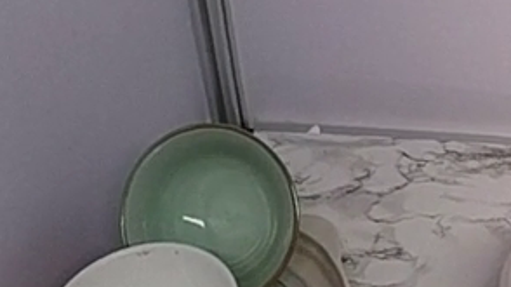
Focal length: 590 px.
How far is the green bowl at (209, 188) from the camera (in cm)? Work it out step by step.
Physical size ≈ 11.5 cm
Opposite edges: (137, 165), (294, 239)
Apparent size = √((294 − 137)² + (239 − 165)²) = 174 px
Depth = focal length × physical size ÷ apparent size = 590 × 11.5 ÷ 174 = 39.0 cm
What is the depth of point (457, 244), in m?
0.43
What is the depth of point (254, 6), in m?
0.55
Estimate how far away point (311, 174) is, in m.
0.52
